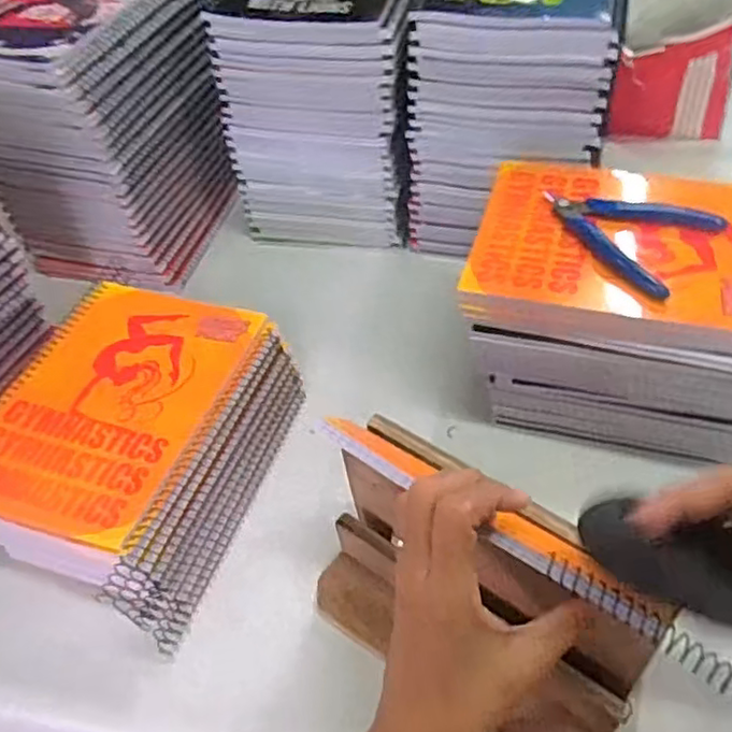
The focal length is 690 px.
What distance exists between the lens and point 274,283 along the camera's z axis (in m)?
0.67

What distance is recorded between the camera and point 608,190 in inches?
19.48

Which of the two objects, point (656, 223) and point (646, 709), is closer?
point (646, 709)

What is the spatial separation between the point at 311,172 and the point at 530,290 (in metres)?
0.28

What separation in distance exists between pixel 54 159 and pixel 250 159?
16.2 centimetres

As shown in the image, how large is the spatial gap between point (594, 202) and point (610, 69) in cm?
10.3

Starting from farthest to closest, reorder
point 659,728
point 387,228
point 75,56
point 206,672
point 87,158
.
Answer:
point 387,228 → point 87,158 → point 75,56 → point 206,672 → point 659,728

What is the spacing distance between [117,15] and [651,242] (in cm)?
44.2

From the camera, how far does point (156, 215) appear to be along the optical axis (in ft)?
2.12

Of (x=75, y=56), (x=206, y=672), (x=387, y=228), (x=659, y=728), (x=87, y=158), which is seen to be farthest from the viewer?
(x=387, y=228)

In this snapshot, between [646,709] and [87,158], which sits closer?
[646,709]

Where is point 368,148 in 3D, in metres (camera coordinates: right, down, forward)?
(0.002, -0.190, 0.600)

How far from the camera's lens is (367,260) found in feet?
2.23

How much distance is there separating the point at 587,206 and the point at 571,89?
102 millimetres

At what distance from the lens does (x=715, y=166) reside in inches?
29.43

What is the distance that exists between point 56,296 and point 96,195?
6.34 inches

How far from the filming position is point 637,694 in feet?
1.29

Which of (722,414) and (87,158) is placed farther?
(87,158)

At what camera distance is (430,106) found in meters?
0.55

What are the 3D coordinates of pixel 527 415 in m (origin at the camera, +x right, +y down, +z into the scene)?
(0.125, 0.038, 0.523)

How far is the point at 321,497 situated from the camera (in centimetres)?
52.1

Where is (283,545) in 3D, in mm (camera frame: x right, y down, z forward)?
(-58, 126, 490)

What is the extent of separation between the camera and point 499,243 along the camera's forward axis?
0.48m
